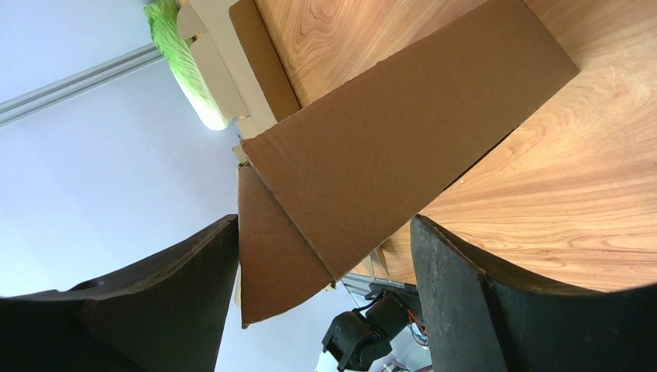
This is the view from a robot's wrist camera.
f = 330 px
How far do I need to slide sideways to line up with the cardboard @ x=361, y=158?
A) right: 0.02 m B) left: 0.02 m
A)
how much further forward from the jaw tips to the cardboard @ x=361, y=158
I need it in m. Roughly is fine.
0.01 m
